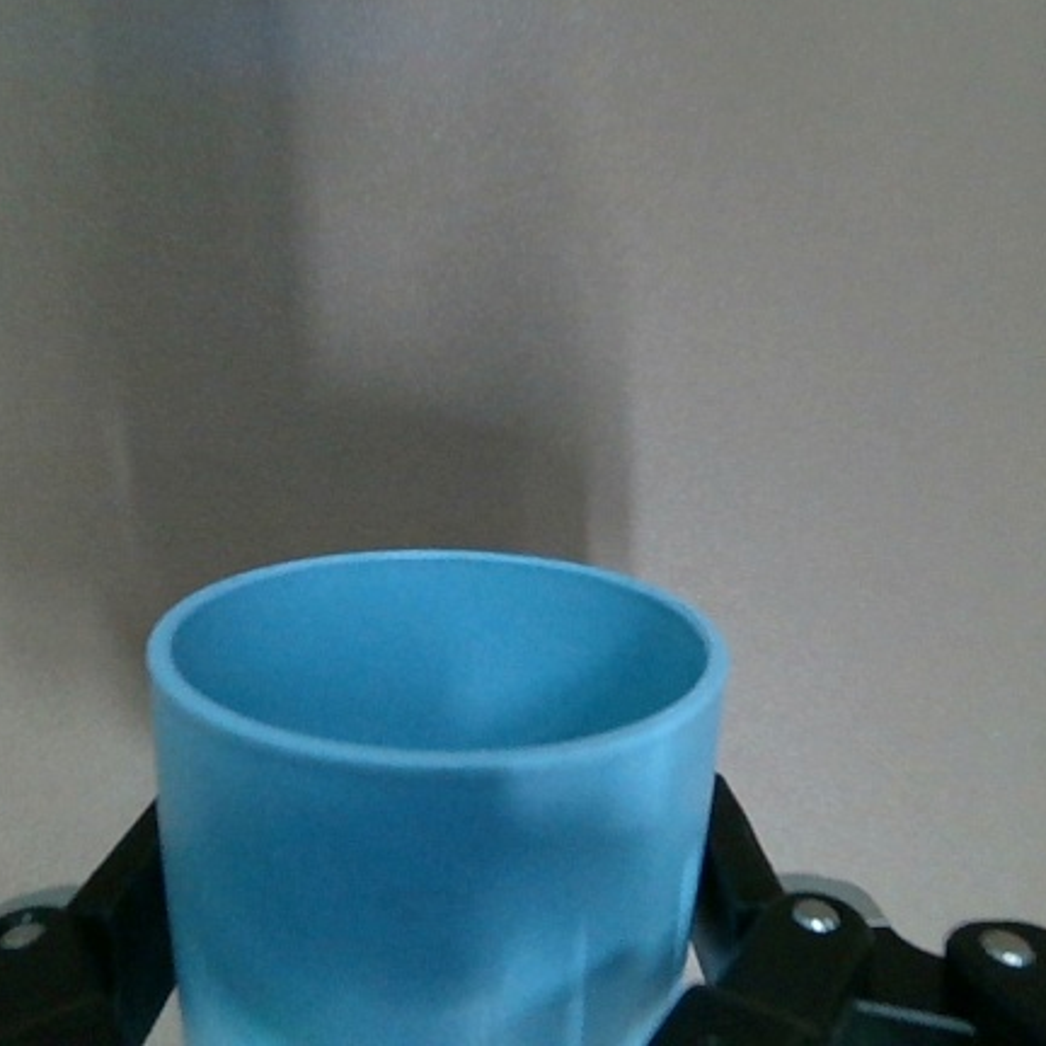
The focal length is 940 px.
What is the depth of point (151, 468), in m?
0.174
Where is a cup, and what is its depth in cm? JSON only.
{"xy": [437, 756], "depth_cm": 10.0}
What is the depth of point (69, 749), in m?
0.177
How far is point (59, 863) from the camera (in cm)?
18.0
